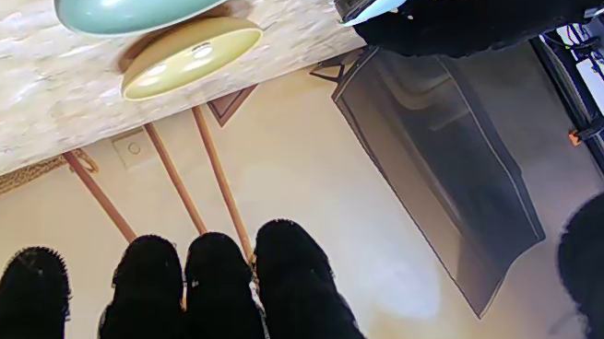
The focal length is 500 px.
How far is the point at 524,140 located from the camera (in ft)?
3.174

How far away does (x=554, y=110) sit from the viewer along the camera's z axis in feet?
3.171

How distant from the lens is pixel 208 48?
319 millimetres

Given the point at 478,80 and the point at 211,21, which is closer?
the point at 211,21

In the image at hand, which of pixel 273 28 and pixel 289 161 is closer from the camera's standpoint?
pixel 273 28

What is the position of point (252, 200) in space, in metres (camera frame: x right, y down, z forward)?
(-0.065, 0.038, 0.637)

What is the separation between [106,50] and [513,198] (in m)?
0.848

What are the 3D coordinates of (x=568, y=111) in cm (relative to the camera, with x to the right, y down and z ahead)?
(48.9, -11.0, 97.0)

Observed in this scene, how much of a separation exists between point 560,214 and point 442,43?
0.707 metres

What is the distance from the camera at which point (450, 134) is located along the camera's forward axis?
0.926 metres

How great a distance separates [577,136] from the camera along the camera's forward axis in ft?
3.163

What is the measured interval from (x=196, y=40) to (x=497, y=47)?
242mm

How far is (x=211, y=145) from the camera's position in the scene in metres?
0.628

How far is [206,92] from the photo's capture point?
57.3cm

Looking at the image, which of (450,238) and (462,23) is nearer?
(462,23)

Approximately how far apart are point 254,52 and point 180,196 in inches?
8.18

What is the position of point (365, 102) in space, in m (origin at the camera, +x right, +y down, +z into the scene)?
(0.101, -0.110, 0.827)

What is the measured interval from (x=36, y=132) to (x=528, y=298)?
783 millimetres

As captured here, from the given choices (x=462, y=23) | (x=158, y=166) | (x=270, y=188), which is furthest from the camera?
(x=270, y=188)

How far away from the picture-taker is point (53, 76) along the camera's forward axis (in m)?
0.272

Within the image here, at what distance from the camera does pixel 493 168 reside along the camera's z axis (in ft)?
3.150

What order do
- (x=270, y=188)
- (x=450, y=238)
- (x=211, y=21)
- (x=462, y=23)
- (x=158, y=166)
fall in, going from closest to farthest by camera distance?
(x=211, y=21), (x=462, y=23), (x=158, y=166), (x=270, y=188), (x=450, y=238)

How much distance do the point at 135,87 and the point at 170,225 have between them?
0.933 feet
